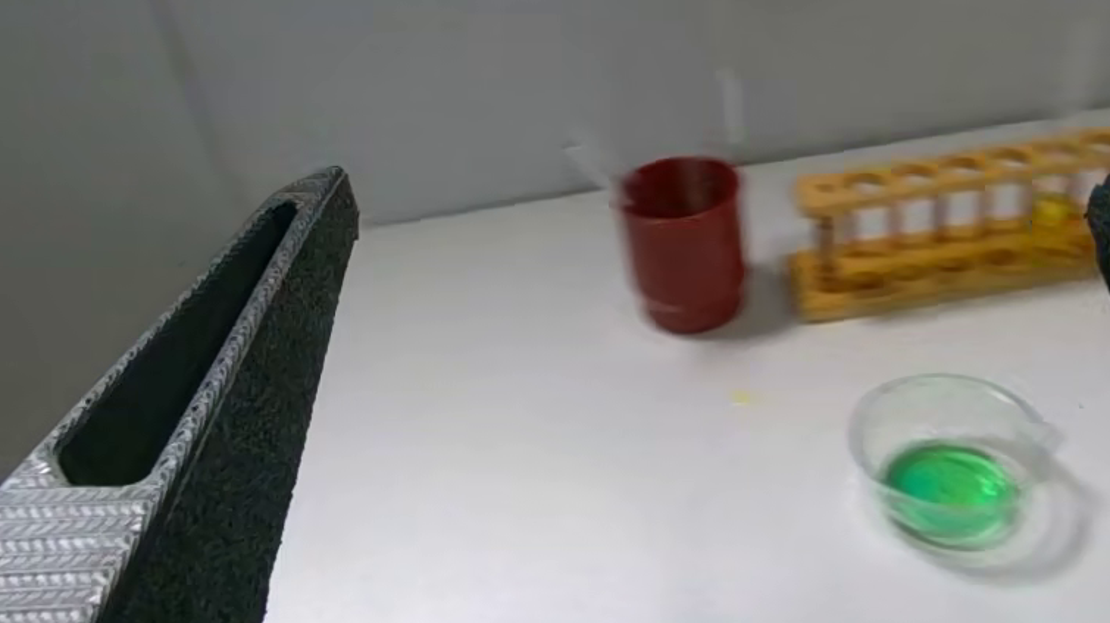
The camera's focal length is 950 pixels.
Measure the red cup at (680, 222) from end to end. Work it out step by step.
True size ≈ 11.4 cm
Edges: (676, 157), (687, 333)
Size in the image = √((687 − 676)² + (333 − 157)²) = 176 px
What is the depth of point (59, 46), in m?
0.699
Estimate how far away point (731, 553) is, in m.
0.447
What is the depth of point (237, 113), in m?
0.737
